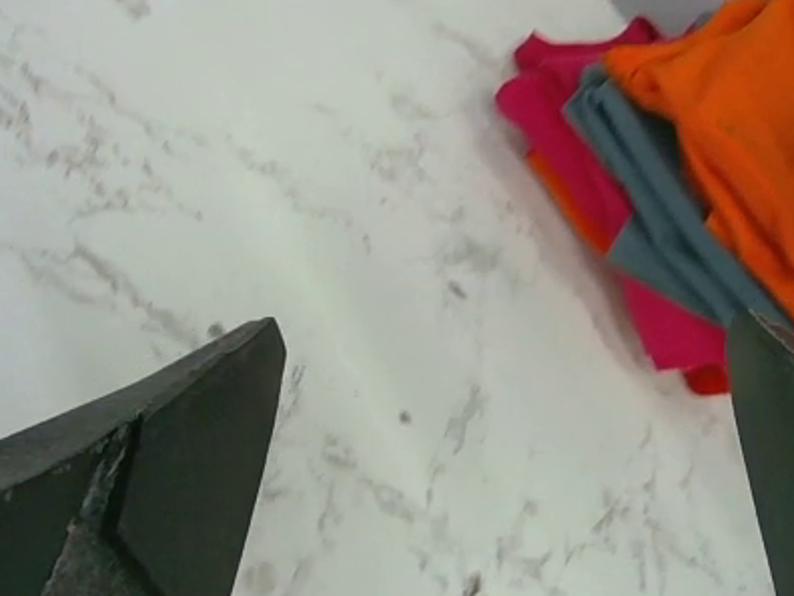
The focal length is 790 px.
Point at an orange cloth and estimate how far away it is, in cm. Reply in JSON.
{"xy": [754, 87], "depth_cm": 43.8}
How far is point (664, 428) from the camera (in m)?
0.460
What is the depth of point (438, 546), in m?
0.362
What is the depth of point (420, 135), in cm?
47.4
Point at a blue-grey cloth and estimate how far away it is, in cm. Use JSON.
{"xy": [666, 247], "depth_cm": 42.6}
